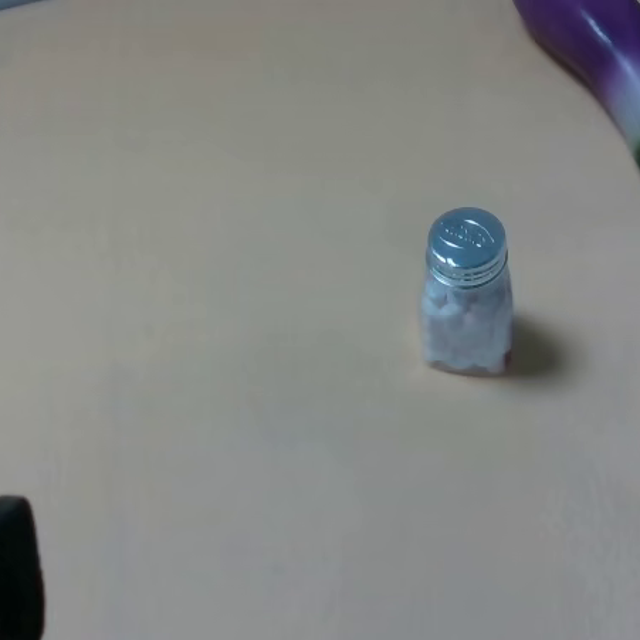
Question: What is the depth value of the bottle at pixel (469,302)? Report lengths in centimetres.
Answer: The bottle at pixel (469,302) sits about 35 cm away.

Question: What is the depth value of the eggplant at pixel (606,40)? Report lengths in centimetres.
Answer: The eggplant at pixel (606,40) sits about 45 cm away.

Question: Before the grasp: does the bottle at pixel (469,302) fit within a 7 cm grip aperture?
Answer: Yes.

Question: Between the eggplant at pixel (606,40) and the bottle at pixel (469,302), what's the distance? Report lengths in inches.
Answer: Around 8 in, point to point.

